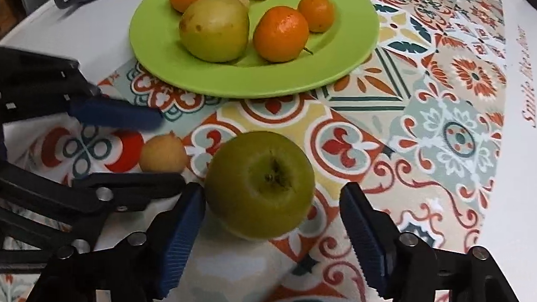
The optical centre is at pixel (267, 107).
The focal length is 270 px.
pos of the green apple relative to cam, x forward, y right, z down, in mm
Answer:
(102, -5, 25)
